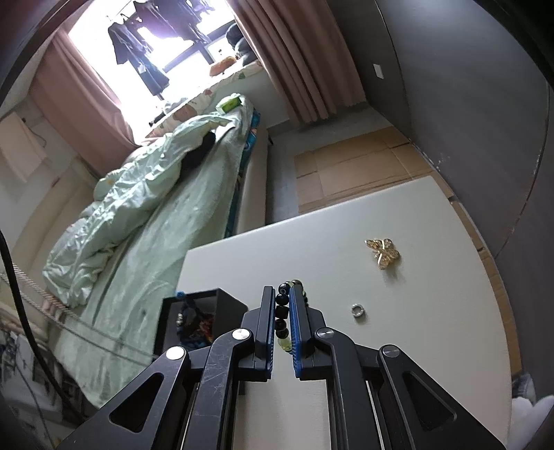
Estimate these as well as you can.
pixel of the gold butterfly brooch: 383,253
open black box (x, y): 197,318
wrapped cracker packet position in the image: No wrapped cracker packet in view
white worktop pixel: 424,326
